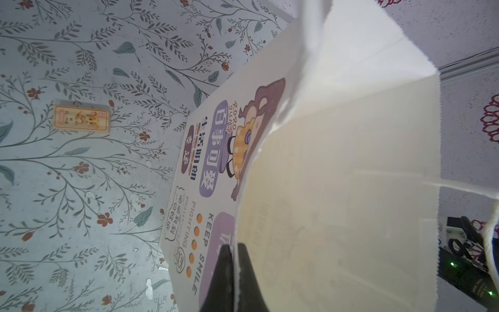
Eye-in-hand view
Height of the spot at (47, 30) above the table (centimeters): 0.0
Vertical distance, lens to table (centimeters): 32.0
